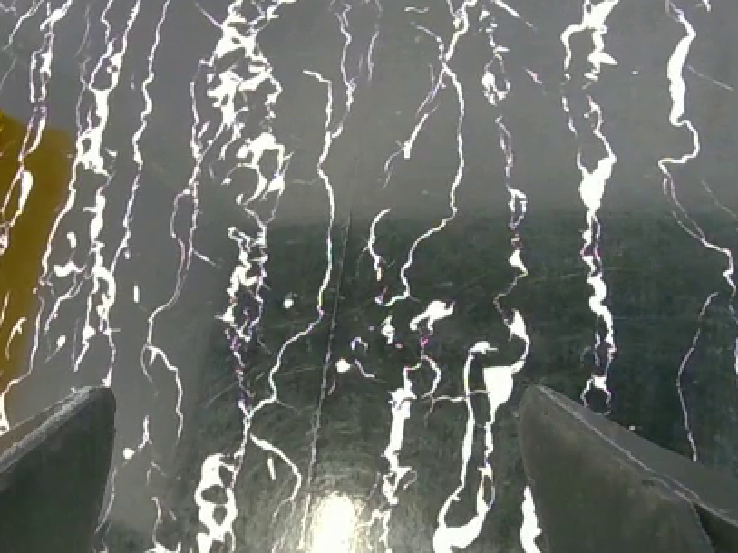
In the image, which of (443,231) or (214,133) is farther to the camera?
(214,133)

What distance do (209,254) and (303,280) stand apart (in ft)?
0.212

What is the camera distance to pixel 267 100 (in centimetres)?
43.6

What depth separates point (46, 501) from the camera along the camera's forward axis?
10.8 cm

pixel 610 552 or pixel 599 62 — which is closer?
pixel 610 552

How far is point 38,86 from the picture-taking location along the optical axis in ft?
1.659

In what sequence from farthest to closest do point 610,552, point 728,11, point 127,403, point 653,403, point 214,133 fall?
point 214,133, point 127,403, point 728,11, point 653,403, point 610,552

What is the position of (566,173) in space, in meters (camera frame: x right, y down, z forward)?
(0.098, -0.051, 0.364)

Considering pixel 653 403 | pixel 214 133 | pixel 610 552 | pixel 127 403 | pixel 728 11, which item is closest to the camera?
pixel 610 552

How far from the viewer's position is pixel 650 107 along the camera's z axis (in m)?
0.361

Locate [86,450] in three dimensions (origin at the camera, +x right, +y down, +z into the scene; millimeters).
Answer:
(-53, 32, 128)

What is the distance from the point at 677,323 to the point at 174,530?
0.271m

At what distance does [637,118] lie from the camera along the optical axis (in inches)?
14.24

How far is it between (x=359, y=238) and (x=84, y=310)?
0.598 feet

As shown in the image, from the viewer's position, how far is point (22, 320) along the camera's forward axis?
1.459ft

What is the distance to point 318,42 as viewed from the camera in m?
0.438

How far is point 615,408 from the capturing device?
12.71 inches

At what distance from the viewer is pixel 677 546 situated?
85mm

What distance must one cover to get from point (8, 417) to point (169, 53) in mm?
259

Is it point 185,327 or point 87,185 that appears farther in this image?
point 87,185

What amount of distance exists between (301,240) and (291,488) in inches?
5.33

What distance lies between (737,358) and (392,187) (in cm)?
18.6

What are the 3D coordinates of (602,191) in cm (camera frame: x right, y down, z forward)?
(11.3, -4.1, 35.6)
